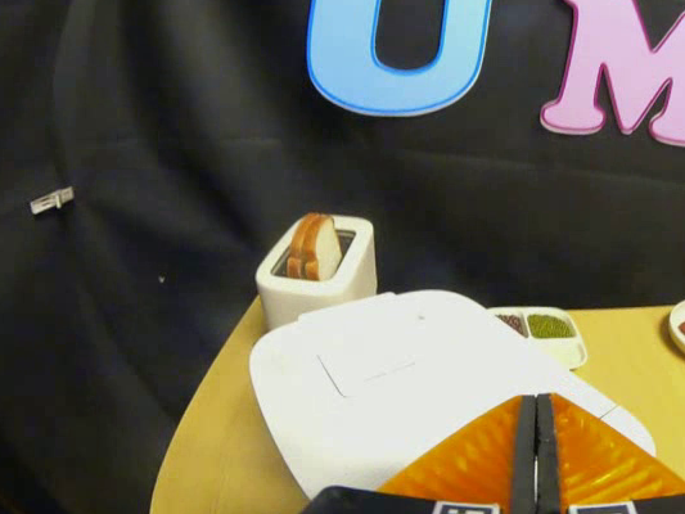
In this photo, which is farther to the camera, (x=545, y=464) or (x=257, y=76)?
(x=257, y=76)

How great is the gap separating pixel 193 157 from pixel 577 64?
25.90 inches

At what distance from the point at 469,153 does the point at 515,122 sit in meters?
0.09

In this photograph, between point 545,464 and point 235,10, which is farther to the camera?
point 235,10

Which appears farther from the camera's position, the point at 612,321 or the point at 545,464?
the point at 612,321

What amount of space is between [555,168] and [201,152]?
0.60 meters

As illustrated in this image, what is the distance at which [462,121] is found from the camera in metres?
0.58

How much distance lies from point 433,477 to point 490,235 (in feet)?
2.04

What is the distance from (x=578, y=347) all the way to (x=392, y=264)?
350 mm

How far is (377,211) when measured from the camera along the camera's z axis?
0.67 metres

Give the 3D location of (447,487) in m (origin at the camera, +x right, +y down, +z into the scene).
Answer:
(0.019, 0.070, 0.092)

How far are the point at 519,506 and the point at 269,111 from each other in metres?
0.65

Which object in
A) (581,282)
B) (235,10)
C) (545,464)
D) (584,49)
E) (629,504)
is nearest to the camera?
(629,504)

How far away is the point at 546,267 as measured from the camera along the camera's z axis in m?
0.68

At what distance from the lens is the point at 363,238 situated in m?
0.59

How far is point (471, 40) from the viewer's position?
0.51m

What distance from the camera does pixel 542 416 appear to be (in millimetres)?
118

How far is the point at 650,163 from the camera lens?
53.8cm

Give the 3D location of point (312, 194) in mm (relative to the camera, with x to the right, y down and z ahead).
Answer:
(-52, -112, 677)

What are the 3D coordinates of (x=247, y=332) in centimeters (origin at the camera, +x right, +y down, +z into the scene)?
(-16.8, 13.9, 67.2)

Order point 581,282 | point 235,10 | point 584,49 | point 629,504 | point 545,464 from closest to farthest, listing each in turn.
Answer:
point 629,504
point 545,464
point 584,49
point 235,10
point 581,282

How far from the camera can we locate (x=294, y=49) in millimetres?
564

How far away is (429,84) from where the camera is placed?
0.56m
